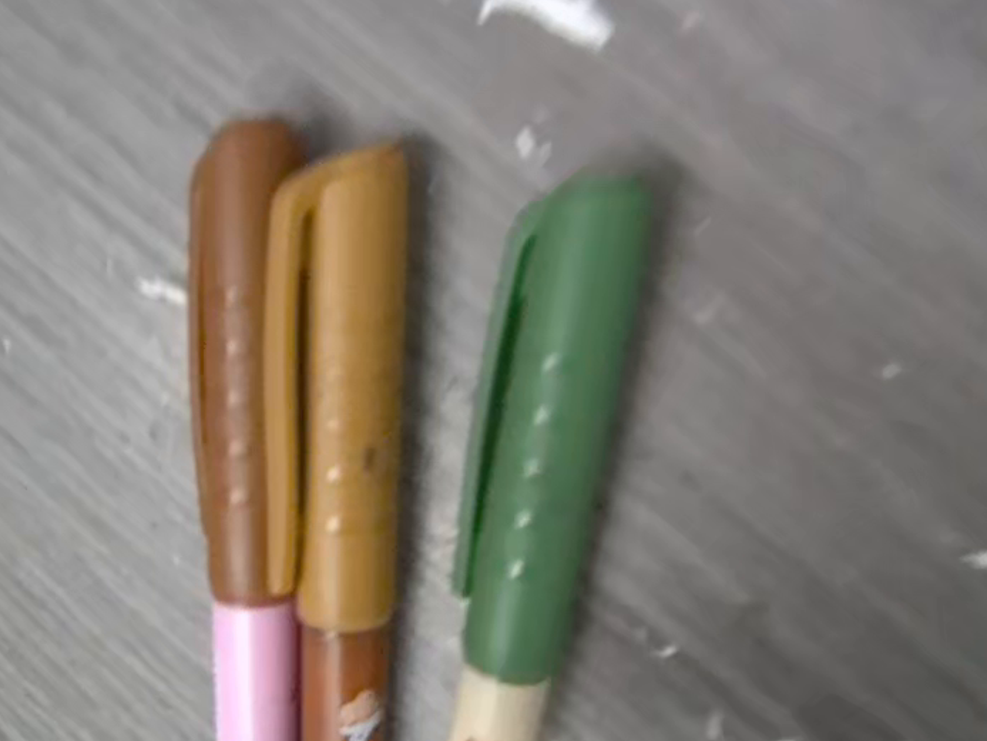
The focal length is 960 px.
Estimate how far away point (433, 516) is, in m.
0.13
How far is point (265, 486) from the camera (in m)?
0.12
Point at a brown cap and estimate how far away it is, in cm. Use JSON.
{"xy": [254, 154], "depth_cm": 11.7}
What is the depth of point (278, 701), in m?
0.13
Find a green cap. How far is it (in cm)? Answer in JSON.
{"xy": [577, 250], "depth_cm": 10.9}
